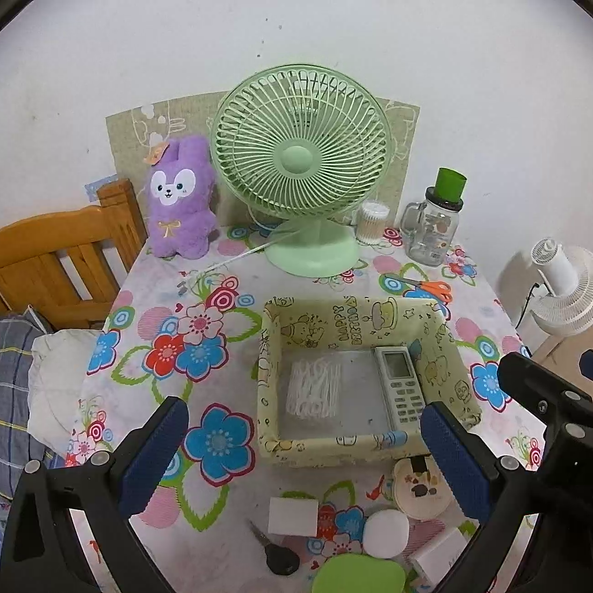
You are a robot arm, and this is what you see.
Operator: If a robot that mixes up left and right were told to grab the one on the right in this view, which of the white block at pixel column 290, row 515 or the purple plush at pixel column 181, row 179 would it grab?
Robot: The purple plush
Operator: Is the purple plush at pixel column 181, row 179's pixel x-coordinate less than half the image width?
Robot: Yes
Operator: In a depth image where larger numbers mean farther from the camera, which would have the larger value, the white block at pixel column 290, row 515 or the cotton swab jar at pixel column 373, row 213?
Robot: The cotton swab jar
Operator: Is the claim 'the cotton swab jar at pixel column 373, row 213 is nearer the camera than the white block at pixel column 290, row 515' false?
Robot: Yes
